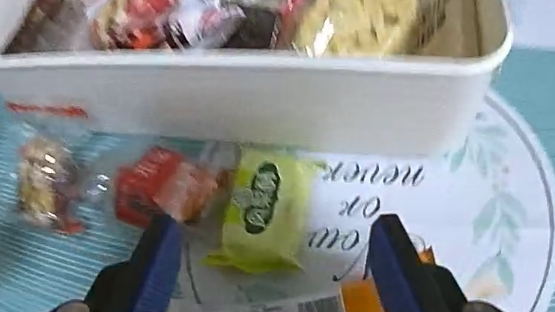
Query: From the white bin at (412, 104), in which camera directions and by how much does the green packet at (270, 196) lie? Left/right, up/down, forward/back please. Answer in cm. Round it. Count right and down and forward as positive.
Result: (-6, 4, 4)
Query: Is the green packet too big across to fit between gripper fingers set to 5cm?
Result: no
